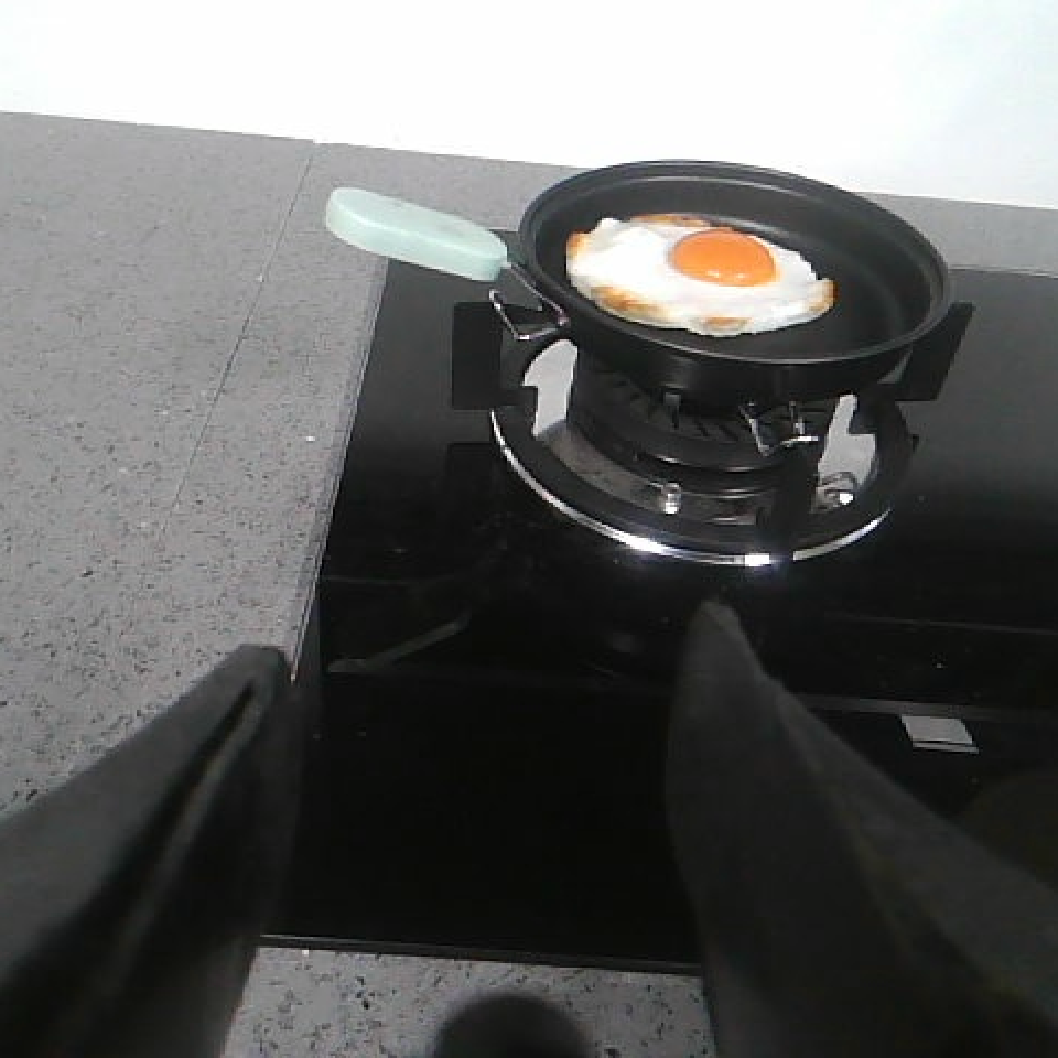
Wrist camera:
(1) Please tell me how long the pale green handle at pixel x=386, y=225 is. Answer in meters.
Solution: 0.06 m
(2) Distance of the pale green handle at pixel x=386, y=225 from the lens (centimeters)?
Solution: 35 cm
